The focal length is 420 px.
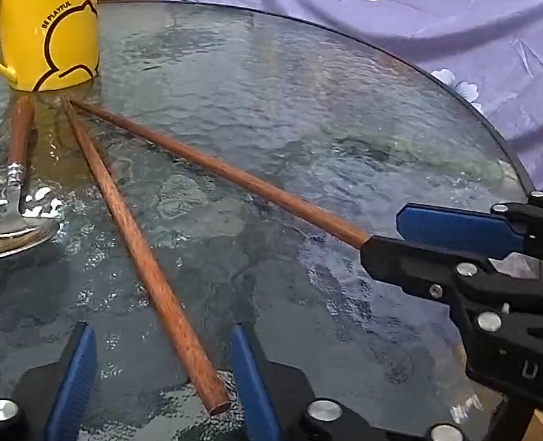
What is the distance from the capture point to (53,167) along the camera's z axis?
201 millimetres

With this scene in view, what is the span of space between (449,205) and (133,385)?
0.19 metres

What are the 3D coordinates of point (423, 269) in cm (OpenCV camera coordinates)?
(5.4, 1.6, 14.0)

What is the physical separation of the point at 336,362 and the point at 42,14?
0.29m

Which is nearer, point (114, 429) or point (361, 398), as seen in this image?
point (114, 429)

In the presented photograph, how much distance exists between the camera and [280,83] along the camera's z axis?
34.0 cm

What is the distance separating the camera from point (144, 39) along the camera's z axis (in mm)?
417

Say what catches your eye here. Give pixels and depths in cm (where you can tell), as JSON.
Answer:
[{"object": "wooden-handled spoon", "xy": [10, 208], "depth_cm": 16.5}, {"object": "glass table", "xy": [304, 119]}, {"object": "yellow mug", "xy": [48, 27], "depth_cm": 25.0}]

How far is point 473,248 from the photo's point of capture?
0.546ft

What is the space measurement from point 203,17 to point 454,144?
1.307 ft

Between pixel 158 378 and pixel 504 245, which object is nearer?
pixel 158 378

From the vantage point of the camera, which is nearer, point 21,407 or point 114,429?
point 21,407

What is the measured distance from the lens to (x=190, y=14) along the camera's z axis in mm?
548

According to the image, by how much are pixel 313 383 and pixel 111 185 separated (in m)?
0.13

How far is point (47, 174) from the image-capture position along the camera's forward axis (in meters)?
0.20

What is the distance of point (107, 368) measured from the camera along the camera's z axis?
0.391ft

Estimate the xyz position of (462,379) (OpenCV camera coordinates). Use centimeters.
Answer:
(7.5, 5.7, 13.8)

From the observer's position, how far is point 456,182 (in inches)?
10.02
